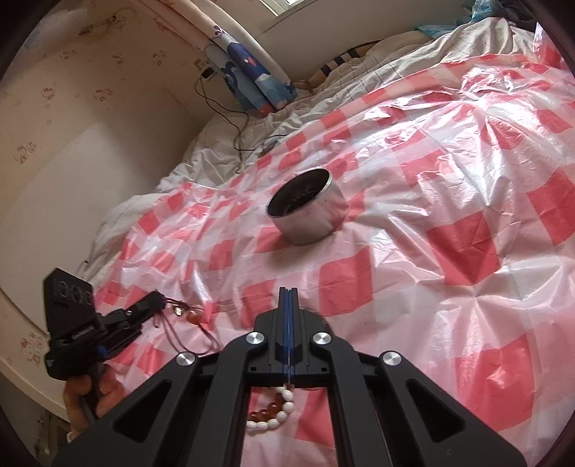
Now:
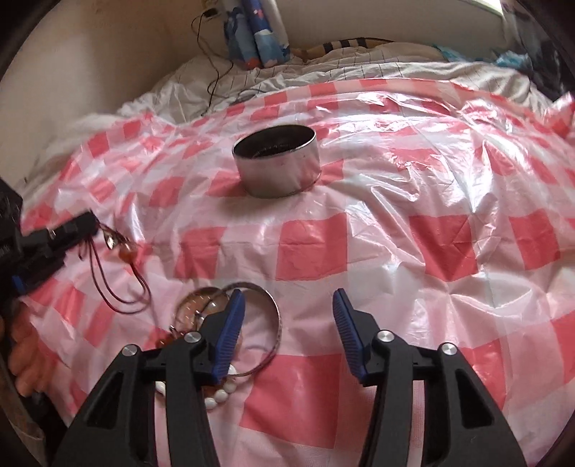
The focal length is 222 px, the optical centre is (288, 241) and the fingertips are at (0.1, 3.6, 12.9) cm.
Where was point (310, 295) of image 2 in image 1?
[348, 325]
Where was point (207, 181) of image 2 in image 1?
[253, 240]
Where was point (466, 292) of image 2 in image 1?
[491, 291]
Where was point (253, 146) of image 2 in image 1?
[283, 201]
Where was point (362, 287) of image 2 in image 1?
[385, 313]
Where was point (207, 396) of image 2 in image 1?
[271, 416]
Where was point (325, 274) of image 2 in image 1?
[357, 305]
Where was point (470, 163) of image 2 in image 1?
[478, 150]
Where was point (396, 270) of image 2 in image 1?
[413, 291]
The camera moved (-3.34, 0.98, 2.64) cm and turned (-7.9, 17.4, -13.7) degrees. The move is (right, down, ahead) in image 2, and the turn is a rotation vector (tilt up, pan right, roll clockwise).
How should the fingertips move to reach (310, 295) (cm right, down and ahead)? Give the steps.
Match in image 1: (348, 325)
Lens distortion: small
Corrected for the turn = (348, 325) rotated by (7.9, -17.4, 13.7) degrees = (262, 293)
Shift in x = 262 - 310 = -48 px
Pixels from centre = 262 - 288 = -26 px
Depth = (focal length × move right - pixels from centre × move ahead) / shift = (222 × (-3.34) - (-26) × 2.64) / (-48) = (-741.48 - (-68.64)) / (-48) = -672.84 / (-48) = 14.0 cm
Right of the camera = (x - centre x) × depth / focal length = (310 - 288) × 14.0 / 222 = 1.4 cm
Down from the camera = (y - centre y) × depth / focal length = (295 - 241) × 14.0 / 222 = 3.4 cm
Offset = (right, down, depth) - fingertips = (1.4, 3.4, 14.0) - (0.1, 3.6, 12.9) = (1.3, -0.2, 1.1) cm
Between the fingers? maybe
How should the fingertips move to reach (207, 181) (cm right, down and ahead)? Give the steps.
Match in image 1: (253, 240)
Lens distortion: too large to triangulate
Depth by eye ≈ 27.4 cm
Right of the camera ≈ -10.8 cm
Down from the camera ≈ -8.0 cm
Offset = (right, down, depth) - fingertips = (-10.8, -8.0, 27.4) - (0.1, 3.6, 12.9) = (-10.9, -11.6, 14.5) cm
Between the fingers? no
